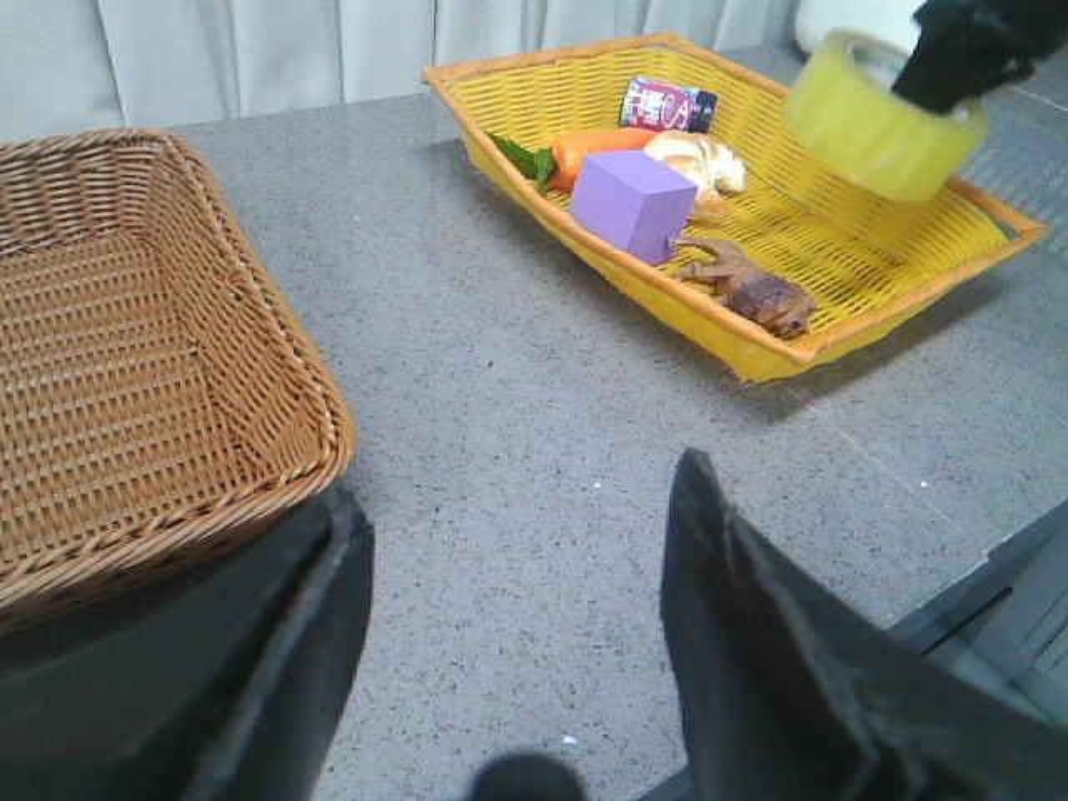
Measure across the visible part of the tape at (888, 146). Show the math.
Actual size ≈ 11.1 cm
Edges: (804, 67), (955, 171)
Size in pixels = √((955 - 804)² + (171 - 67)²) = 183 px
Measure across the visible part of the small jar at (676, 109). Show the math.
Actual size ≈ 7.5 cm
Edges: (625, 99), (712, 117)
Size in pixels = √((712 - 625)² + (117 - 99)²) = 89 px
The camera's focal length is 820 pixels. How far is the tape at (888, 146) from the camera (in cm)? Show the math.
Distance from the camera = focal length × actual size / size in pixels = 820 × 11.1 / 183 = 49.7 cm
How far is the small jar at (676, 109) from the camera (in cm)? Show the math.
Distance from the camera = focal length × actual size / size in pixels = 820 × 7.5 / 89 = 69.1 cm
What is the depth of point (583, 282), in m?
0.57
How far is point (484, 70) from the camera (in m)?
0.66
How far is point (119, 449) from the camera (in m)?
0.40
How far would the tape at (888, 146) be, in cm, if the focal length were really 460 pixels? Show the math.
Distance from the camera = focal length × actual size / size in pixels = 460 × 11.1 / 183 = 27.9 cm
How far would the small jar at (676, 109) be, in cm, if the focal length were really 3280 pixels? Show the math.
Distance from the camera = focal length × actual size / size in pixels = 3280 × 7.5 / 89 = 276.4 cm
